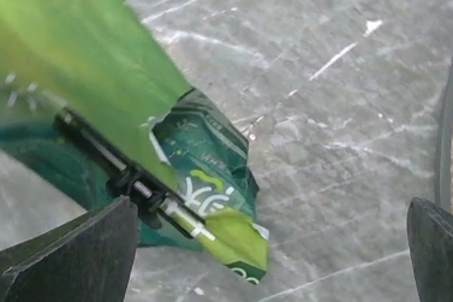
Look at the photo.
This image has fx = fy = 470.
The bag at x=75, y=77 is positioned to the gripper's left.
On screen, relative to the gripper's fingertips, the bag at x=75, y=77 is higher.
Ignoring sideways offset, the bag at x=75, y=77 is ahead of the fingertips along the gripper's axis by 13 centimetres.
